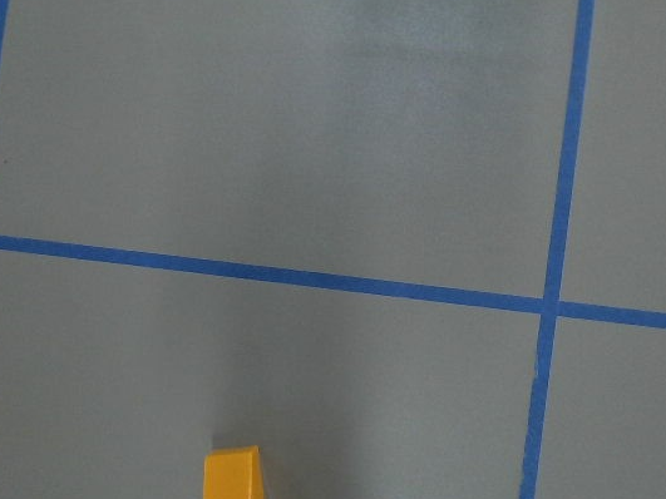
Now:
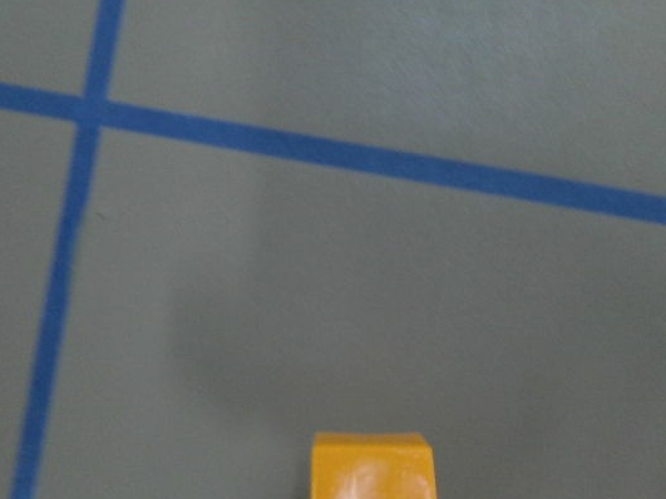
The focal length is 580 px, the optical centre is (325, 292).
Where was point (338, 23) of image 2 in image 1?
[69, 159]
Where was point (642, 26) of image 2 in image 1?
[234, 153]
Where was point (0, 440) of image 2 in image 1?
out of view
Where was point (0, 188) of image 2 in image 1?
out of view
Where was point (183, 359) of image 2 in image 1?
out of view
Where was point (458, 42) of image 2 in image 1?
[135, 167]
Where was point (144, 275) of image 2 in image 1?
out of view
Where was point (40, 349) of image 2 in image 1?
out of view
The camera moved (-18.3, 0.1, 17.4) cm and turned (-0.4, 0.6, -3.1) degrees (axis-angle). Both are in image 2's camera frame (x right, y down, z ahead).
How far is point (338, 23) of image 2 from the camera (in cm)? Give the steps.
Same point in image 1: (69, 159)
Lens distortion: small
Without the rotation = (69, 159) rotated by (0.4, -0.6, 3.1) degrees = (69, 140)
Parallax in x = 69 − 338 = -269 px
Pixels from centre = 69 − 325 = -256 px
Depth = (focal length × move right − pixels from centre × move ahead) ÷ parallax = (580 × (-18.3) − (-256) × 17.4) ÷ (-269) = (-10614 − (-4454.4)) ÷ (-269) = -6159.6 ÷ (-269) = 22.9 cm
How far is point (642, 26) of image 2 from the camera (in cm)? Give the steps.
Same point in image 1: (234, 153)
Lens distortion: small
Without the rotation = (234, 153) rotated by (0.4, -0.6, 3.1) degrees = (235, 144)
Parallax in x = 235 − 642 = -407 px
Pixels from centre = 235 − 325 = -90 px
Depth = (focal length × move right − pixels from centre × move ahead) ÷ parallax = (580 × (-18.3) − (-90) × 17.4) ÷ (-407) = (-10614 − (-1566)) ÷ (-407) = -9048 ÷ (-407) = 22.2 cm
